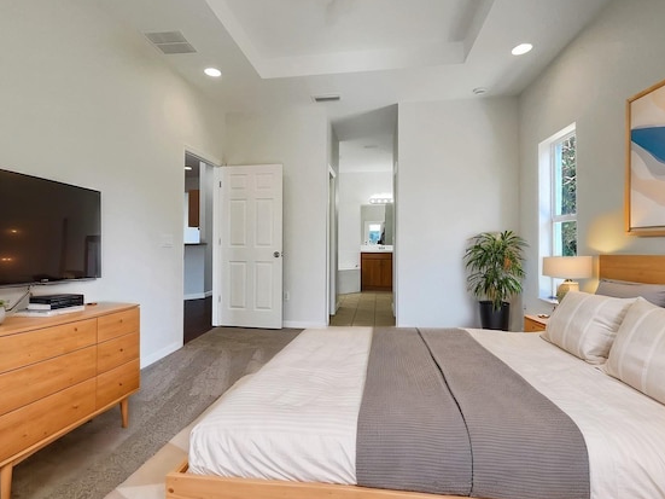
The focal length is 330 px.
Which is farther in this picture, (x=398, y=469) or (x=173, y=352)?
(x=173, y=352)

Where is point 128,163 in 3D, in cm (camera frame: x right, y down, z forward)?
(-172, -72, 274)

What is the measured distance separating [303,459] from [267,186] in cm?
366

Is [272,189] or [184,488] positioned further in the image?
[272,189]

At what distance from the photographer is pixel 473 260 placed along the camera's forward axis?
389 centimetres

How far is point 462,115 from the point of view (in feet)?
13.2

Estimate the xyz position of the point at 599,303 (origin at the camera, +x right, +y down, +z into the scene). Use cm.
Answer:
(138, 28, 174)

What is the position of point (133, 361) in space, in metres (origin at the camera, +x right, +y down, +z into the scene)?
(-1.28, 0.72, 2.12)

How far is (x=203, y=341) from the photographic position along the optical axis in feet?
12.5

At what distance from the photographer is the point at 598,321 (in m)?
1.68

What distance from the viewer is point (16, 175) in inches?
66.6

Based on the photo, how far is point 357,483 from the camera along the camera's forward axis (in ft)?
3.45

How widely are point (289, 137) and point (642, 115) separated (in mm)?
3498

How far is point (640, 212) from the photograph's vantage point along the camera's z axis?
2.07 m

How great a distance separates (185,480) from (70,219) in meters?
1.75

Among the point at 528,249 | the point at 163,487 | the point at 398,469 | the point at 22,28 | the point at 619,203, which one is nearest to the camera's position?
the point at 398,469

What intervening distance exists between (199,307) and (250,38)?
437cm

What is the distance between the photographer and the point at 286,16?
9.24 ft

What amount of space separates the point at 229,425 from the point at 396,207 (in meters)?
3.51

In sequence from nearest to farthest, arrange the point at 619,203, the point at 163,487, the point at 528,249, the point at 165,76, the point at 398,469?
the point at 398,469, the point at 163,487, the point at 619,203, the point at 165,76, the point at 528,249

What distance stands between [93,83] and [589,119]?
3809mm

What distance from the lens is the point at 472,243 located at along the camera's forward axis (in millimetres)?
4030
